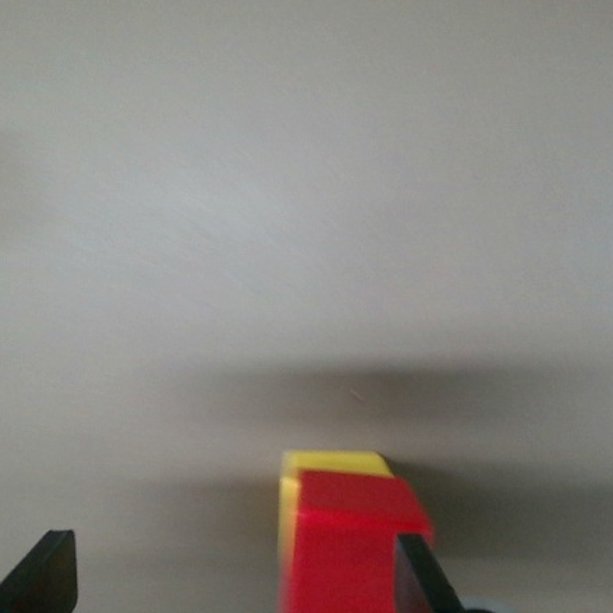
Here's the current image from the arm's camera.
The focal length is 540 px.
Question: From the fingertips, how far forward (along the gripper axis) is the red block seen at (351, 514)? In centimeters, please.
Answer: 3.9

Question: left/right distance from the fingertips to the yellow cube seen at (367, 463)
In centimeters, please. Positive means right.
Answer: 6.1

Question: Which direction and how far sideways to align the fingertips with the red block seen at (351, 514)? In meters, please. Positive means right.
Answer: 0.041

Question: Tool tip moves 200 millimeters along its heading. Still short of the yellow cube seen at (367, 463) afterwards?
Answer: No

